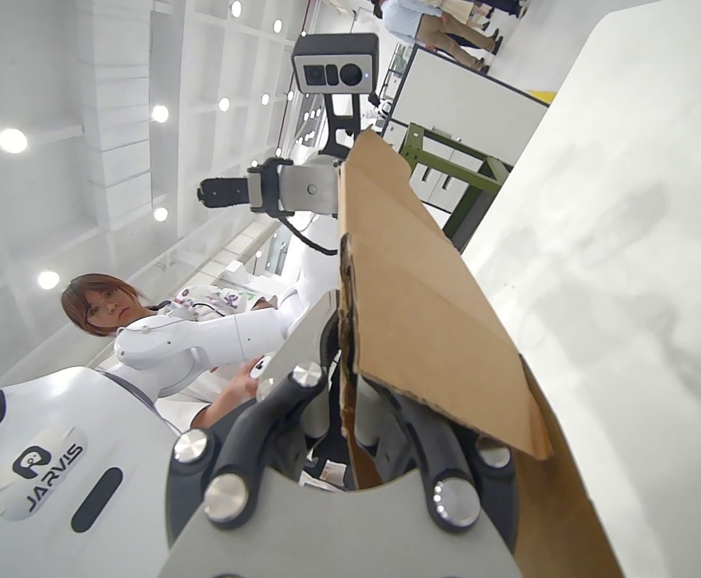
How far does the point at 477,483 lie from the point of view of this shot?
6.4 centimeters

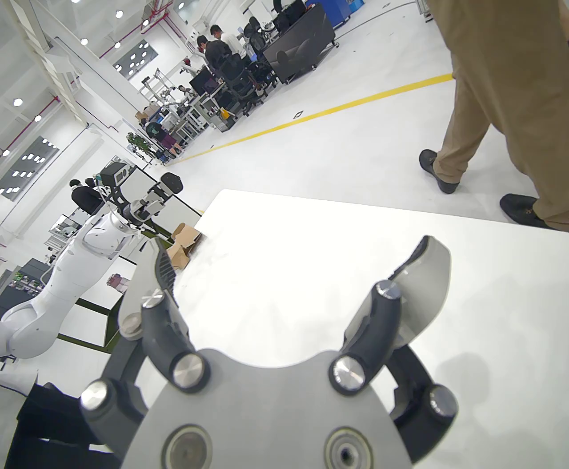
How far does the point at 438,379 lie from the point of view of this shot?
19.1 centimeters

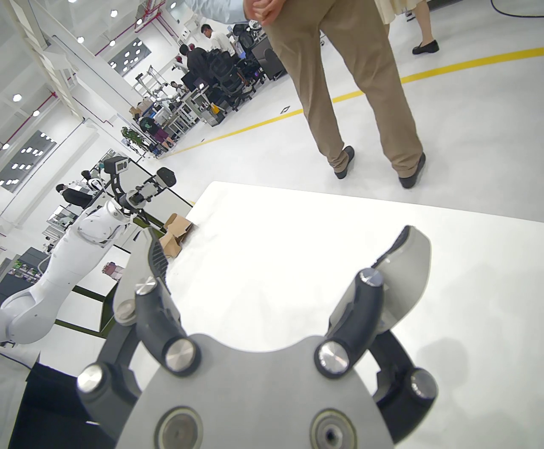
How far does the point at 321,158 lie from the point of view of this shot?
155.0 centimeters

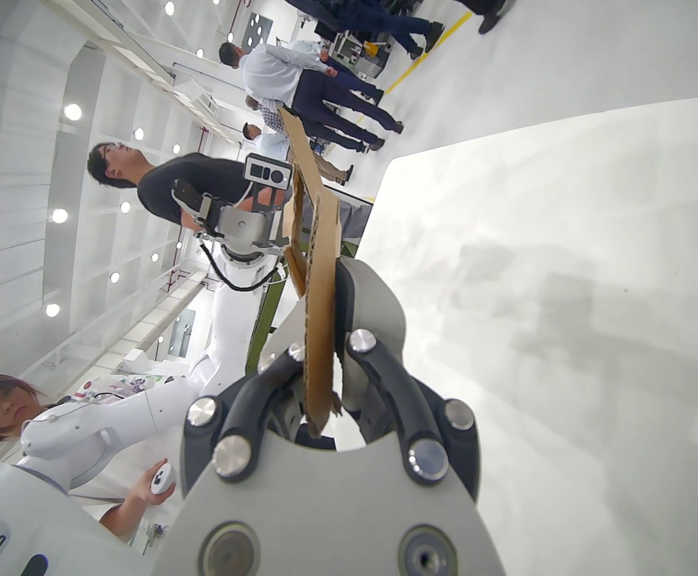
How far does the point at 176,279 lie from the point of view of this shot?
608.4 centimeters

